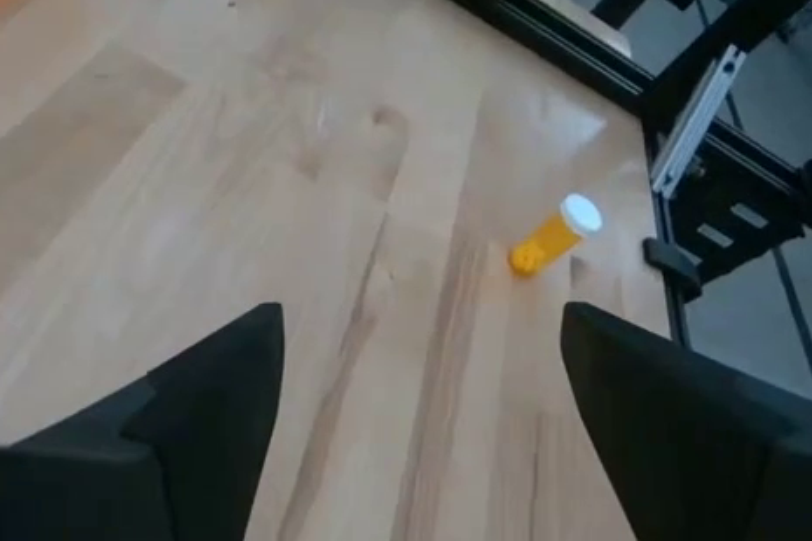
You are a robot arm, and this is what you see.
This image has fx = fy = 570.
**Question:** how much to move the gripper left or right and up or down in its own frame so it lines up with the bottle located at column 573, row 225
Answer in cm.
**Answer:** 10.5 cm right; 5.3 cm down

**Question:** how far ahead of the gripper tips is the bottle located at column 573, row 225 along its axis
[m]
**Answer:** 0.214 m

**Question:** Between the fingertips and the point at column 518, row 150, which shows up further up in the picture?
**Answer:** the point at column 518, row 150

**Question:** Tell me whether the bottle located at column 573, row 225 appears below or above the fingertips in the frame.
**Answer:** above

